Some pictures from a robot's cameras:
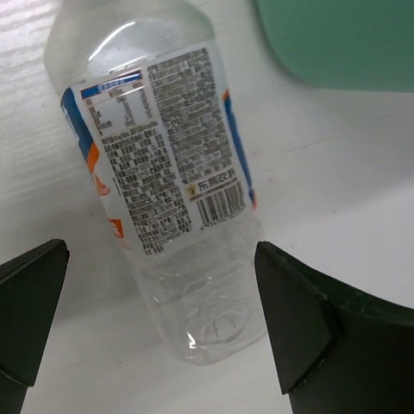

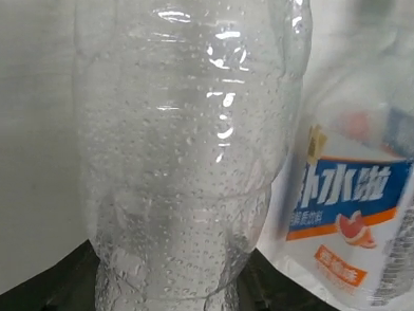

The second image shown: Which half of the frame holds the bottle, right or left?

Right

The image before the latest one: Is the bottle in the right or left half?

Left

